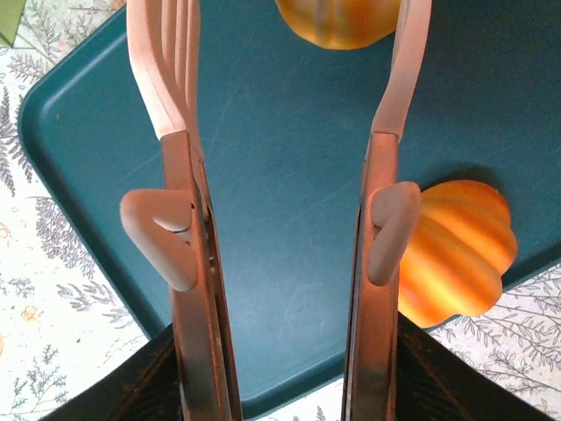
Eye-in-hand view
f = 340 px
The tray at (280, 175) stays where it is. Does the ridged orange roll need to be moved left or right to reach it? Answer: Left.
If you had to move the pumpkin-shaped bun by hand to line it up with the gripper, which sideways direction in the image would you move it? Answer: Left.
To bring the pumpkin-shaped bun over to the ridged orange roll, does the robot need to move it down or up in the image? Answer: Down.
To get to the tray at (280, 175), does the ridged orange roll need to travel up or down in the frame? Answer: Up.
